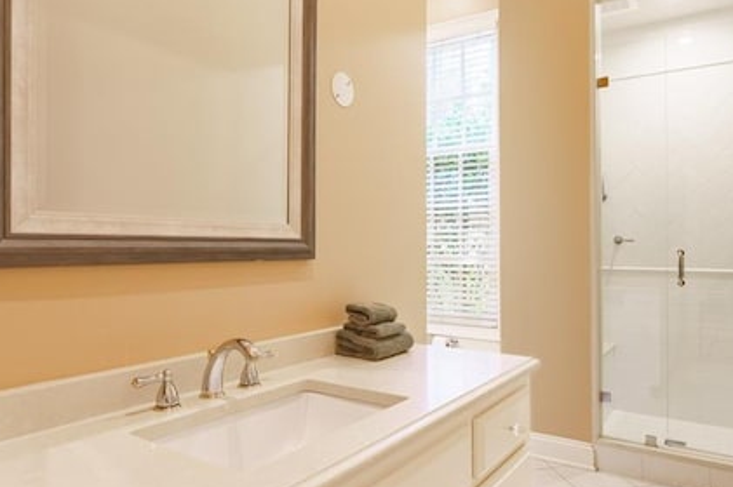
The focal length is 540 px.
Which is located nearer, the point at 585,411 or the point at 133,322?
the point at 133,322

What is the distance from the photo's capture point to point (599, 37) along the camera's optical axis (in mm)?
2622

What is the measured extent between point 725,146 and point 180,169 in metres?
2.93

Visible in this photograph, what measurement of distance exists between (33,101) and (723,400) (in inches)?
130

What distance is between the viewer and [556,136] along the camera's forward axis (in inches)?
105

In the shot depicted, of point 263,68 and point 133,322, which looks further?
point 263,68

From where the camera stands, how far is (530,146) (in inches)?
109

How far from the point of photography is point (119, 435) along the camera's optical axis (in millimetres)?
924

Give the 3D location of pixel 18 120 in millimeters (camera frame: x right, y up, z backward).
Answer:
(-559, 198, -934)

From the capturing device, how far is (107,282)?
42.1 inches

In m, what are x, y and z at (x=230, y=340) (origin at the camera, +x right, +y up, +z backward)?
(-0.29, -0.21, -1.21)

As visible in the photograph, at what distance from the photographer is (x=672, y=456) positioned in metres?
2.37

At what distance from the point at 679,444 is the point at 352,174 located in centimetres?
215

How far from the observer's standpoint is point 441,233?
383 cm

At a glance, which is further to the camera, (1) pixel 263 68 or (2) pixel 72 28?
(1) pixel 263 68

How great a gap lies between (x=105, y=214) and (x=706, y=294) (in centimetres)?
301

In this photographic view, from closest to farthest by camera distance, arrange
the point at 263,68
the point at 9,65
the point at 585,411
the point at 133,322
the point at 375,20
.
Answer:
the point at 9,65
the point at 133,322
the point at 263,68
the point at 375,20
the point at 585,411

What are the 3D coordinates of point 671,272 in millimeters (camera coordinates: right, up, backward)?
(1738, -164, -2890)

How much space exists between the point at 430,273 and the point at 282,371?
8.59ft

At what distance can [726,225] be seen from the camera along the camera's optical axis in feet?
9.23

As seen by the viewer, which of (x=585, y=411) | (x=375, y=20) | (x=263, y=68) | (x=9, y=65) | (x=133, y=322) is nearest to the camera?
(x=9, y=65)

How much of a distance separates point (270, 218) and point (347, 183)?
0.32m

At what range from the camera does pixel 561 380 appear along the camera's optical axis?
2.65 metres
